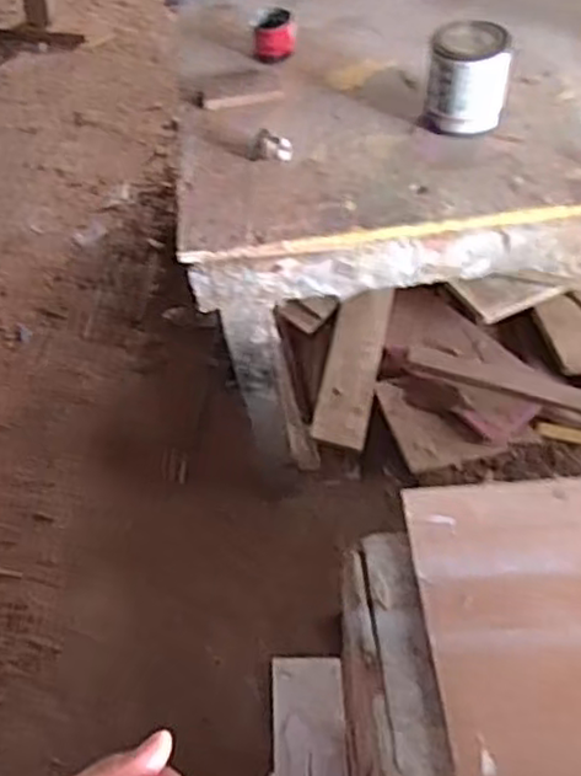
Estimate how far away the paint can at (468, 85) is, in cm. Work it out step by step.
Edge pixels: (468, 19), (468, 136)
True span ≈ 16.9 cm
Span in pixels = 136 − 19 = 117 px
Focal length ≈ 800 px
Depth = focal length × true span / span in pixels = 800 × 16.9 / 117 = 115.6 cm
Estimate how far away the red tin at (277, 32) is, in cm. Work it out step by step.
Edge pixels: (274, 8), (274, 63)
True span ≈ 9.4 cm
Span in pixels = 63 − 8 = 55 px
Depth = focal length × true span / span in pixels = 800 × 9.4 / 55 = 136.7 cm
